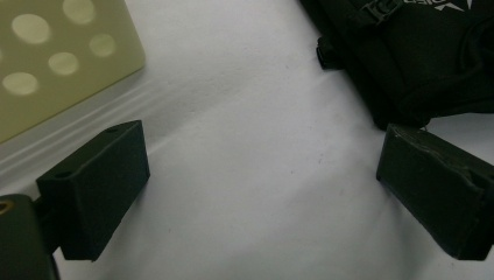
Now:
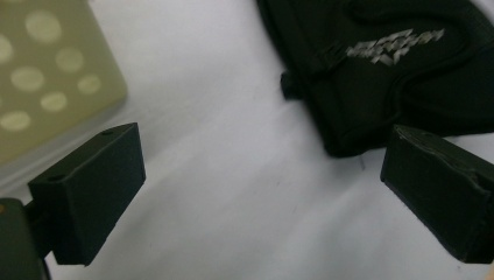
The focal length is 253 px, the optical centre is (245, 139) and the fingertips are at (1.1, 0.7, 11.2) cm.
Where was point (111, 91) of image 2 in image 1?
[128, 60]
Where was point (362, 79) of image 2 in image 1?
[425, 32]
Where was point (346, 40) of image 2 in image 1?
out of view
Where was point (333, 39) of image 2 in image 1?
out of view
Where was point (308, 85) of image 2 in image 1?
[351, 47]
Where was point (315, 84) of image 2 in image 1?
[361, 43]
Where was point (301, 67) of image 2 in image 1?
[343, 25]
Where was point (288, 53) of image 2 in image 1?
[324, 13]
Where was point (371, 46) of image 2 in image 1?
out of view
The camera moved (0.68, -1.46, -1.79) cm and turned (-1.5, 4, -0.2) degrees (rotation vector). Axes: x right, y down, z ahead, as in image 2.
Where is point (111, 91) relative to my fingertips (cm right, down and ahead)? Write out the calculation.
Same point in image 1: (128, 60)
Lens distortion: small
Corrected for the turn = (128, 60) rotated by (1.5, -4, 0.2) degrees = (105, 49)
Shift in y = 49 - 91 = -42 px
Pixels from centre = 49 - 139 = -90 px
Depth = (focal length * move down - pixels from centre * move ahead) / shift = (253 * (-1.46) - (-90) * (-1.79)) / (-42) = (-369.38 - 161.1) / (-42) = -530.48 / (-42) = 12.6 cm
Right of the camera = (x - centre x) * depth / focal length = (111 - 245) * 12.6 / 253 = -6.7 cm
Down from the camera = (y - centre y) * depth / focal length = (91 - 139) * 12.6 / 253 = -2.4 cm
From the fingertips = (right, down, depth) - fingertips = (-6.7, -2.4, 12.6) - (1.1, 0.7, 11.2) = (-7.8, -3.1, 1.4) cm
Would the fingertips close on that exact spot? no
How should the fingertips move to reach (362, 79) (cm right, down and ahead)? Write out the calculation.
Same point in image 1: (425, 32)
Lens distortion: small
Corrected for the turn = (425, 32) rotated by (1.5, -4, 0.2) degrees = (402, 30)
Shift in y = 30 - 79 = -49 px
Pixels from centre = 30 - 139 = -109 px
Depth = (focal length * move down - pixels from centre * move ahead) / shift = (253 * (-1.46) - (-109) * (-1.79)) / (-49) = (-369.38 - 195.11) / (-49) = -564.49 / (-49) = 11.5 cm
Right of the camera = (x - centre x) * depth / focal length = (362 - 245) * 11.5 / 253 = 5.3 cm
Down from the camera = (y - centre y) * depth / focal length = (79 - 139) * 11.5 / 253 = -2.7 cm
From the fingertips = (right, down, depth) - fingertips = (5.3, -2.7, 11.5) - (1.1, 0.7, 11.2) = (4.2, -3.4, 0.3) cm
Would the fingertips close on that exact spot? no
